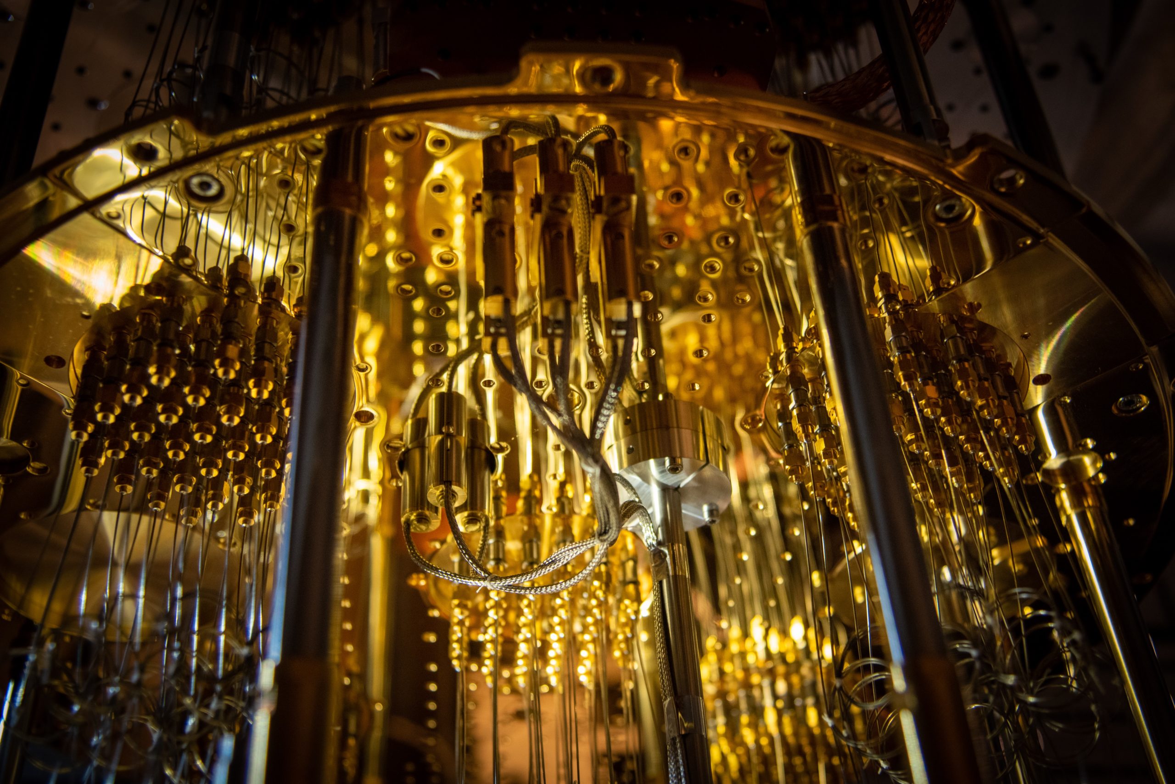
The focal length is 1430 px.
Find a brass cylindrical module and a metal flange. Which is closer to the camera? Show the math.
Brass cylindrical module: pixel (616, 226), depth: about 49.3 cm
Metal flange: pixel (674, 455), depth: about 57.1 cm
Compare the depths: 49.3 < 57.1
Answer: brass cylindrical module
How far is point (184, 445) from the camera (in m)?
0.556
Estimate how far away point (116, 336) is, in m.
0.542
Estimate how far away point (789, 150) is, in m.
0.521
